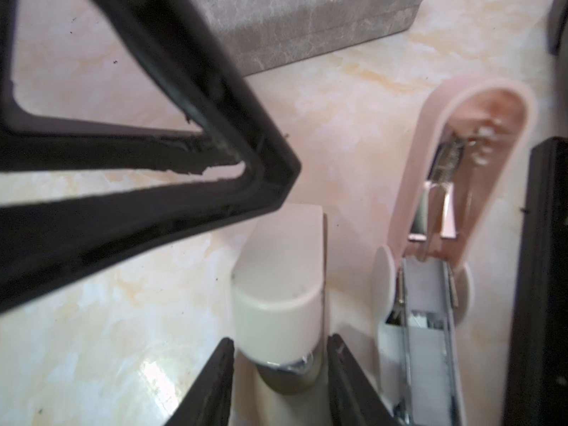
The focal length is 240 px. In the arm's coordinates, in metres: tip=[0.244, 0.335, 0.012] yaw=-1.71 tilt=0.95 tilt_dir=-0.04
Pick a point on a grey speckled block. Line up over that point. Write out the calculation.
Grey speckled block: pixel (270, 33)
Where the gripper would land: (278, 349)
Error right in the image ≈ -0.001 m
Error up in the image ≈ 0.174 m
Image right, in the arm's axes = (cos(yaw), sin(yaw)) = (cos(-1.71), sin(-1.71)) = (-0.139, -0.990)
Image up, in the arm's axes = (-sin(yaw), cos(yaw)) = (0.990, -0.139)
Move = error right * image right + error up * image up = -0.001 * (-0.139, -0.990) + 0.174 * (0.990, -0.139) = (0.172, -0.023) m
Target = tip + move = (0.244, 0.335) + (0.172, -0.023) = (0.416, 0.312) m
Length of the move = sqrt(0.172^2 + (-0.023)^2) = 0.174 m
Lined up before the move (within 0.02 m)? 0.174 >= 0.02, so no
